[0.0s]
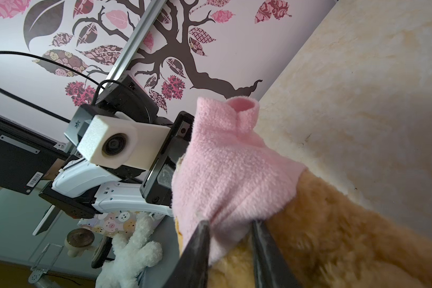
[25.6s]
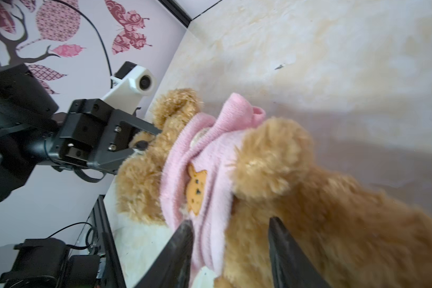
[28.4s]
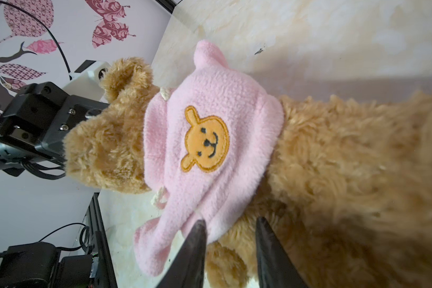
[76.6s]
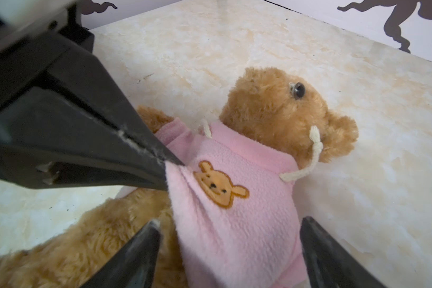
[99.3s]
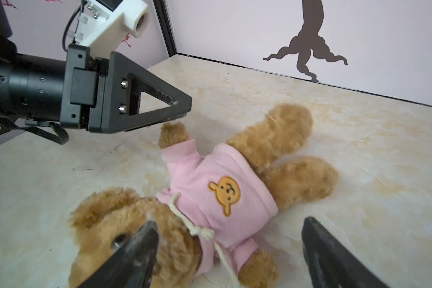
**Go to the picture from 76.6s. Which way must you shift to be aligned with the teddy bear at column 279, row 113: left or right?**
right

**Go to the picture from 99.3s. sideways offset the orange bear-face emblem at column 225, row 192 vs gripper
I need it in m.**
0.002 m left

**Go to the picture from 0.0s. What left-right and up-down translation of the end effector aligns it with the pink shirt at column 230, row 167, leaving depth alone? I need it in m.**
0.002 m right, then 0.024 m up

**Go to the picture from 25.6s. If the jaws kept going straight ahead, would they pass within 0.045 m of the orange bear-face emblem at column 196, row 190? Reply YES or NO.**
YES

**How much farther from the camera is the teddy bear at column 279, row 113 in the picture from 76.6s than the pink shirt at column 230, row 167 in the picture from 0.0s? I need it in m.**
0.059 m

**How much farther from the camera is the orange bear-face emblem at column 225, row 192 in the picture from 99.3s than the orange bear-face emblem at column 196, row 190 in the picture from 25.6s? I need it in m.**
0.073 m

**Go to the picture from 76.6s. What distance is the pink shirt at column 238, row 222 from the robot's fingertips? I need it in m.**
about 0.007 m

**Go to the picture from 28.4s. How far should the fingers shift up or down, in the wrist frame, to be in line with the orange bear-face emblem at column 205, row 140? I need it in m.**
0.034 m up

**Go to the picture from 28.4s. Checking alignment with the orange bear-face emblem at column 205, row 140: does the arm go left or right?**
left

